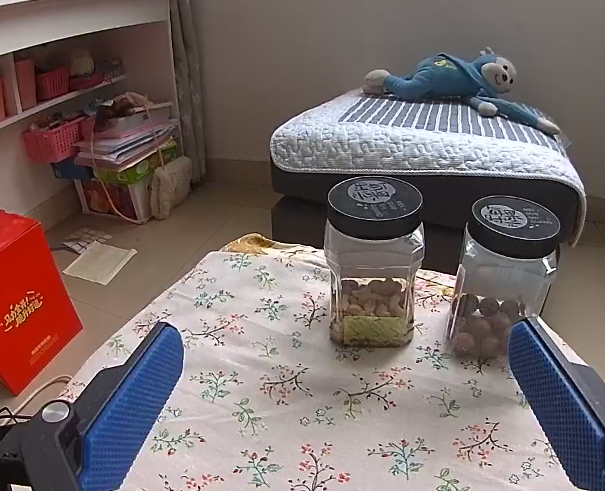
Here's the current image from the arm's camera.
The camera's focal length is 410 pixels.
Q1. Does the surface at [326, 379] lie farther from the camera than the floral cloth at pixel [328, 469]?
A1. yes

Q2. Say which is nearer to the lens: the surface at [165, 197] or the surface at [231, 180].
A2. the surface at [165, 197]

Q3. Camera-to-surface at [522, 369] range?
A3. approx. 0.091 m

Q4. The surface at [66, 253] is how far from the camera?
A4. approx. 1.121 m

